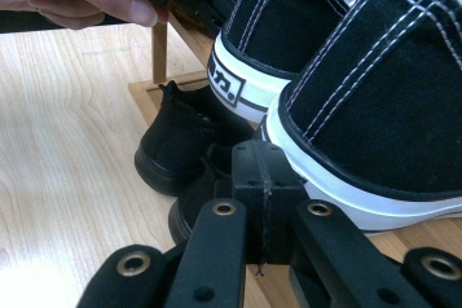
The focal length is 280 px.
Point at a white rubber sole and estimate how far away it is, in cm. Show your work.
Position in the image: (245, 87)
Opposite edges: (209, 61), (270, 102)
Size in the image = sqrt((270 - 209)**2 + (102 - 61)**2) = 73 px
Real size ~ 4.0 cm
Distance = focal length * real size / size in the image = 280 * 4.0 / 73 = 15.3 cm
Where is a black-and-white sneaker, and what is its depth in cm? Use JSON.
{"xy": [382, 123], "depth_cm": 11.3}
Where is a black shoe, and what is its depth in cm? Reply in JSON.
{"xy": [194, 123], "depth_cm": 25.7}
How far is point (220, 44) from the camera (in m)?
0.148
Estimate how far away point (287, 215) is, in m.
0.081
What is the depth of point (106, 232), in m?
0.290
